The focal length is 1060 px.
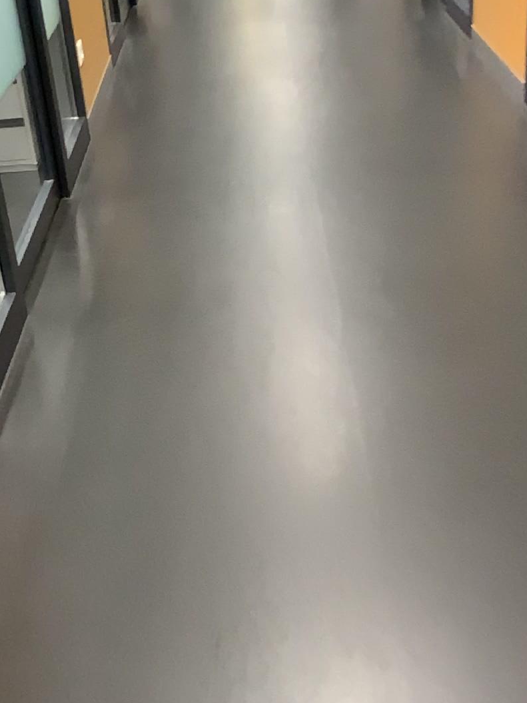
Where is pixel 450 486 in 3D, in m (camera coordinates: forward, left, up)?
(2.20, -0.38, -0.27)

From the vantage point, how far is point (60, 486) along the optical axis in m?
2.30

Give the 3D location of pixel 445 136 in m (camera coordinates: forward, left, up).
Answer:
(4.02, -0.70, 0.82)

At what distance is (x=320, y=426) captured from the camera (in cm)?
241

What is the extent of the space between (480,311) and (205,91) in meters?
2.36

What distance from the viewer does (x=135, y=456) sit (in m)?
2.37

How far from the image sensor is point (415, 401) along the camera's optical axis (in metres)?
2.47

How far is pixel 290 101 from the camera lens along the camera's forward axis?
14.8ft

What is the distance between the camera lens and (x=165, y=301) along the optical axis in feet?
9.83

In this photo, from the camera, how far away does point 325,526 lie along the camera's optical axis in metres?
2.12

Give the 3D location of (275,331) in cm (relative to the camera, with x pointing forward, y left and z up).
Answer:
(280, -3, 5)

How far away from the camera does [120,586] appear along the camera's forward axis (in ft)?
6.60

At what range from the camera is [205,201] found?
3.63m
